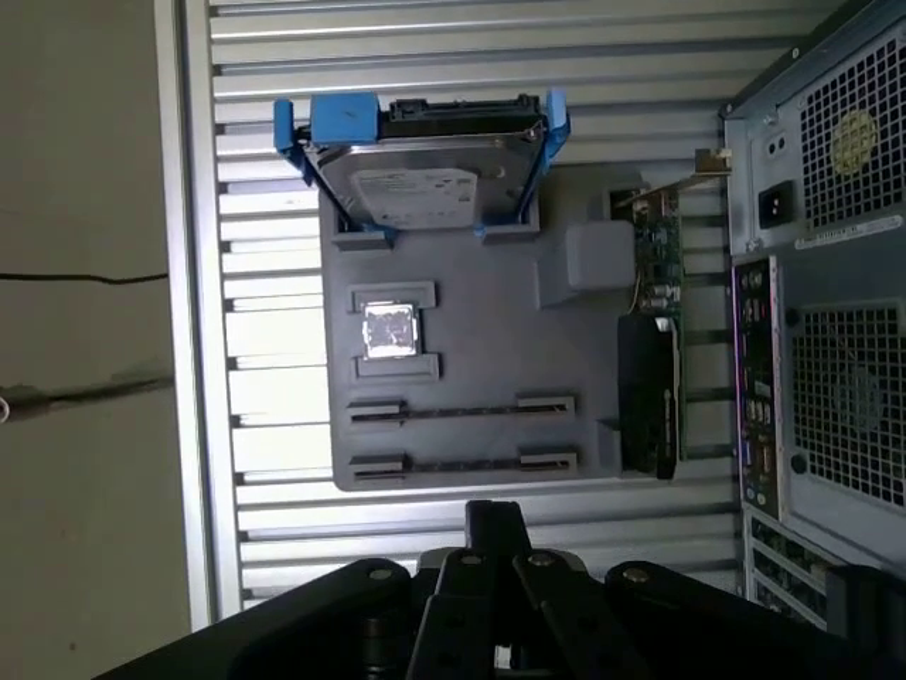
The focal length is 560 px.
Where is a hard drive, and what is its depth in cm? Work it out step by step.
Location: (411, 166)
Endpoints: (295, 164), (550, 163)
Apparent size = √((550 − 295)² + (164 − 163)²) = 255 px
Real size ≈ 11.2 cm
Depth = focal length × real size / apparent size = 560 × 11.2 / 255 = 24.6 cm
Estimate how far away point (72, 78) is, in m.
1.137
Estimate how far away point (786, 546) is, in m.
0.323
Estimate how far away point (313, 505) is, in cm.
38.1
